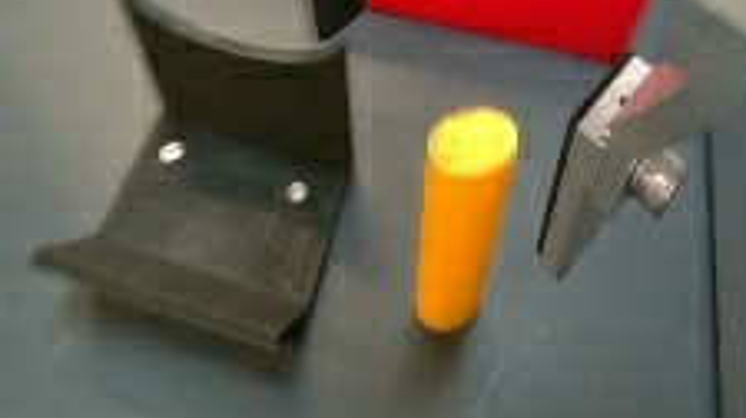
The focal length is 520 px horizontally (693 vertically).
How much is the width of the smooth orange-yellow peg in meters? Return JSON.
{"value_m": 0.030}
